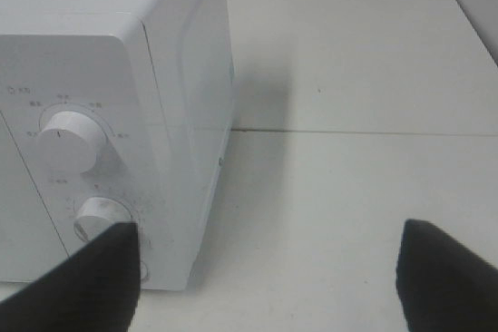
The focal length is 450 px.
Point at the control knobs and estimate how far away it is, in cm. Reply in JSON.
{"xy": [64, 134], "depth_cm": 27.5}
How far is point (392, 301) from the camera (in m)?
0.40
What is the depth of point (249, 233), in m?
0.46
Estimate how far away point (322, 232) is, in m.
0.46
